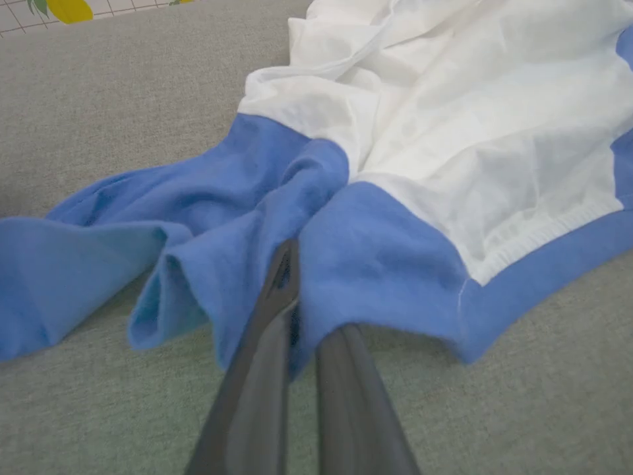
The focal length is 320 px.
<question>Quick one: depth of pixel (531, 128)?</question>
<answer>around 7.7 inches</answer>
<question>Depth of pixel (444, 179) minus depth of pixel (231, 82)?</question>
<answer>around -2.0 inches</answer>
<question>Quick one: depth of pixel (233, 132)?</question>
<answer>around 7.6 inches</answer>
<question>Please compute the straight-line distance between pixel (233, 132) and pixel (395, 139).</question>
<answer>around 3.8 inches</answer>
